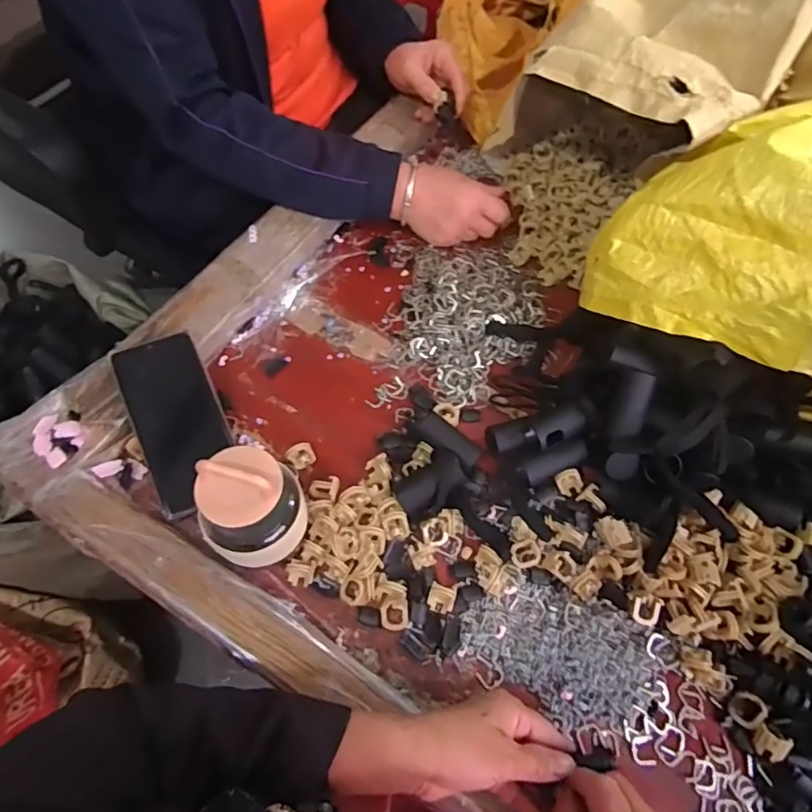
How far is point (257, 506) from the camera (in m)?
0.378
